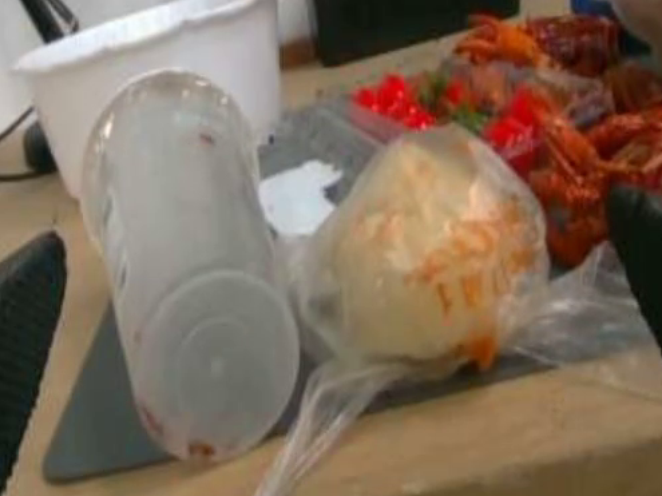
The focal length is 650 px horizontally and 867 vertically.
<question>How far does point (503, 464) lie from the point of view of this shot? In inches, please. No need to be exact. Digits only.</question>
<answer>8</answer>
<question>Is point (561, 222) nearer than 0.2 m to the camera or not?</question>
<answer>no</answer>
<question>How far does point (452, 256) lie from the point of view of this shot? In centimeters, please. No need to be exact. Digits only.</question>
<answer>21</answer>
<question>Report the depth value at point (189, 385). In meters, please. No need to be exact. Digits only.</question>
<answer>0.21</answer>
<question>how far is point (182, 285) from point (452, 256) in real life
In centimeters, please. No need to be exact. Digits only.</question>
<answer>9</answer>
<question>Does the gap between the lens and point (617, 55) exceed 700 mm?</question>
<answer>no</answer>
